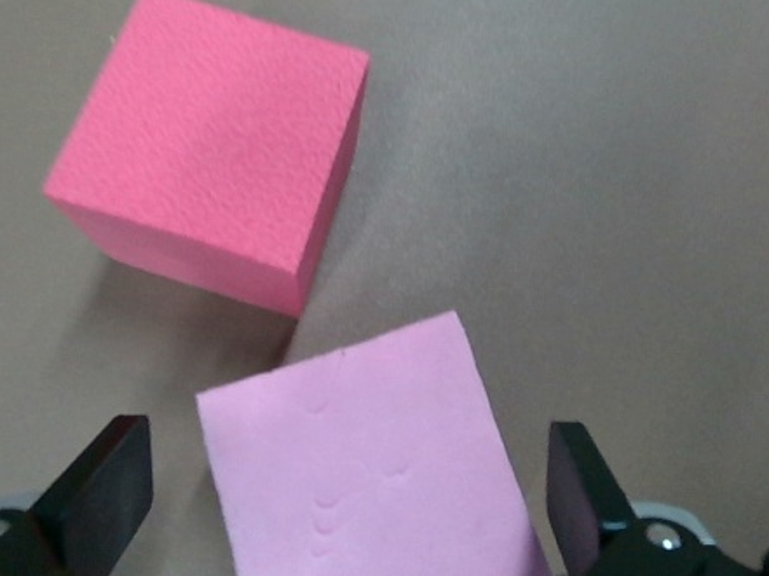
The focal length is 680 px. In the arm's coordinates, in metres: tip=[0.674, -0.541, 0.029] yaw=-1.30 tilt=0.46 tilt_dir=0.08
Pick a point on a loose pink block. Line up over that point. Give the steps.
Loose pink block: pixel (372, 480)
Where the gripper would land: (351, 455)
Gap right in the image ≈ 0.004 m
Gap up in the image ≈ -0.005 m
Image right, in the arm's axes = (cos(yaw), sin(yaw)) = (cos(-1.30), sin(-1.30)) = (0.267, -0.964)
Image up, in the arm's axes = (-sin(yaw), cos(yaw)) = (0.964, 0.267)
Move = gap right · image right + gap up · image up = 0.004 · (0.267, -0.964) + (-0.005) · (0.964, 0.267) = (-0.004, -0.005) m
Target = tip + move = (0.674, -0.541) + (-0.004, -0.005) = (0.670, -0.546) m
Length of the move = √((-0.004)² + (-0.005)²) = 0.006 m
Already lined up (within 0.02 m)? 0.006 < 0.02, so yes
